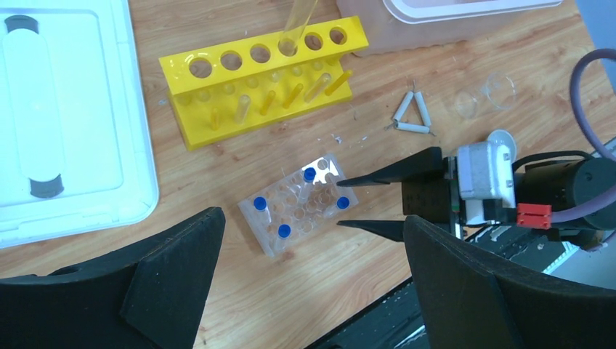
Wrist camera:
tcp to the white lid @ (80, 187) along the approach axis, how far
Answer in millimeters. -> 125 mm
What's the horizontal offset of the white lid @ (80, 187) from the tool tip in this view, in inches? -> Left by 10.2 in
